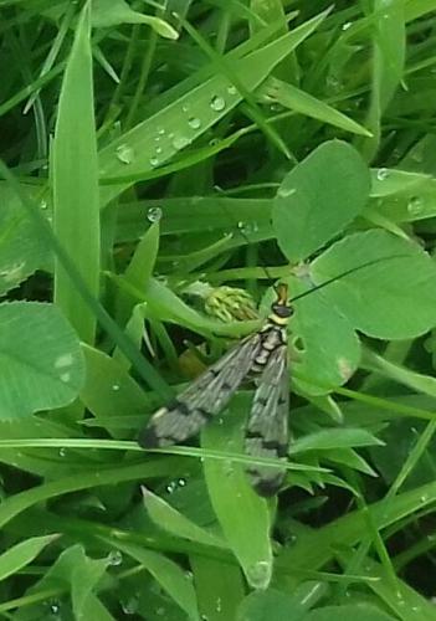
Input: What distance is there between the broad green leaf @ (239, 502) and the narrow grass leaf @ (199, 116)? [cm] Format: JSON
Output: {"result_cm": 3.4}
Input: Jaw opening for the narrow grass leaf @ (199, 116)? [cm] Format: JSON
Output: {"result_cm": 0.4}
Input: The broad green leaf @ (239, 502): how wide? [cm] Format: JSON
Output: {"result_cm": 0.4}
